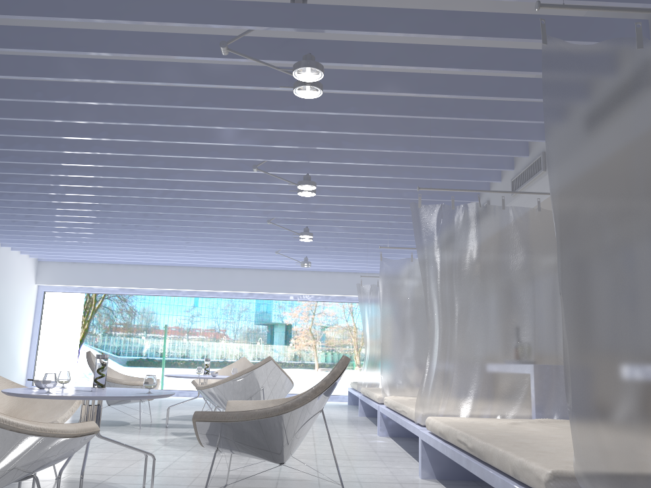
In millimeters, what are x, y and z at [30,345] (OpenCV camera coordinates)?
(-5581, 1929, 11044)

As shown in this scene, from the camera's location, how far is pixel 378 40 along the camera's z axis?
4.36 meters

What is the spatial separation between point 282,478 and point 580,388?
2353mm

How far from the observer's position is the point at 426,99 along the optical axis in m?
4.19

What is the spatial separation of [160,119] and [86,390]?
2.22 m

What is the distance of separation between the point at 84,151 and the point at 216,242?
3.90m

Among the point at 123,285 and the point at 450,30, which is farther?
the point at 123,285

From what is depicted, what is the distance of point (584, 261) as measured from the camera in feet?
6.20

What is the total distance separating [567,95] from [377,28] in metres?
1.43

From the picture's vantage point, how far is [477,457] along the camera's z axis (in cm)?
263

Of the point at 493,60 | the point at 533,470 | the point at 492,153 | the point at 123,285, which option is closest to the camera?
the point at 533,470

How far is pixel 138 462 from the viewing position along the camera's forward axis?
4.02 meters

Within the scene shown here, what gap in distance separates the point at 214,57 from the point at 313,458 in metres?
2.96

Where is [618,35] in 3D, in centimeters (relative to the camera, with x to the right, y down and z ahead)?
(158, -113, 317)

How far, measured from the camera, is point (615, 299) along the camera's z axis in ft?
6.13

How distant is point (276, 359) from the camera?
1277 centimetres

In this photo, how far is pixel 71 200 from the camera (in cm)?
681

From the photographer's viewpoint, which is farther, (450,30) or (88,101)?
(88,101)

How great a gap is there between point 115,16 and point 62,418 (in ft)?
7.49

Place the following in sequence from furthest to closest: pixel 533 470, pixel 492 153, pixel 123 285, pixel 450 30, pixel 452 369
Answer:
pixel 123 285 > pixel 492 153 > pixel 452 369 > pixel 450 30 > pixel 533 470

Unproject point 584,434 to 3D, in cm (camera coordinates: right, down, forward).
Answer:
(77, 57, 174)

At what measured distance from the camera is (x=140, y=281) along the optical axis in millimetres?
11219

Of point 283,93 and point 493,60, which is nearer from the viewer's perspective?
point 493,60
